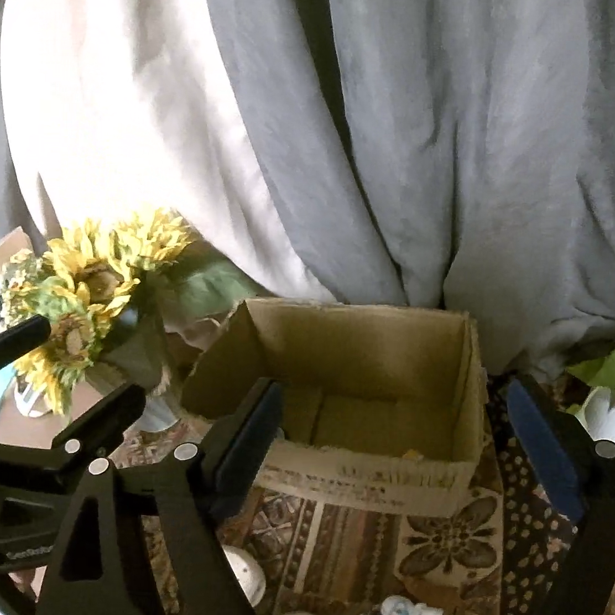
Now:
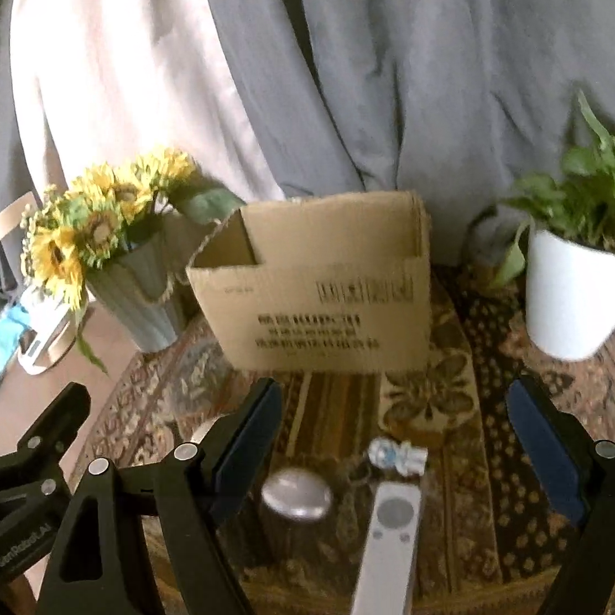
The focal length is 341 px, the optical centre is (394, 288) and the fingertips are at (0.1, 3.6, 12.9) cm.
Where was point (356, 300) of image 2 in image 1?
[383, 480]
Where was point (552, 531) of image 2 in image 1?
out of view
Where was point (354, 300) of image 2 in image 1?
[381, 480]
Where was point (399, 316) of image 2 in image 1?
[432, 494]
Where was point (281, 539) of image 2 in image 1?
out of view
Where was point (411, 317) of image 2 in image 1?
[447, 495]
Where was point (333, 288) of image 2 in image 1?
[357, 470]
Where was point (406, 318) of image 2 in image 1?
[440, 496]
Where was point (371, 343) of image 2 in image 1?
[395, 502]
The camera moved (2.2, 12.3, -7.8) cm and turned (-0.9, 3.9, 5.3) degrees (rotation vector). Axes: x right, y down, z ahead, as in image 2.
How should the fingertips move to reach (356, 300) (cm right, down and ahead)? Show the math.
In image 1: (383, 480)
Lens distortion: too large to triangulate
Estimated depth ~ 29.2 cm
Right of the camera = (x - centre x) * depth / focal length = (356 - 394) * 29.2 / 341 = -3.3 cm
Down from the camera = (y - centre y) * depth / focal length = (300 - 288) * 29.2 / 341 = 1.0 cm
Offset = (right, down, depth) - fingertips = (-3.3, 1.0, 29.2) - (0.1, 3.6, 12.9) = (-3.4, -2.6, 16.3) cm
Would closing now pinch that exact spot? no
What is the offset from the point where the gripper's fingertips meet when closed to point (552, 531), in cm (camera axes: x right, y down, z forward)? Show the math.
In image 1: out of view, so can't triangulate
Estimated depth ~ 20.4 cm
Right of the camera ~ 12.9 cm
Down from the camera ~ 20.0 cm
Offset = (right, down, depth) - fingertips = (12.9, 20.0, 20.4) - (0.1, 3.6, 12.9) = (12.8, 16.4, 7.5) cm
Would closing now pinch that exact spot? no
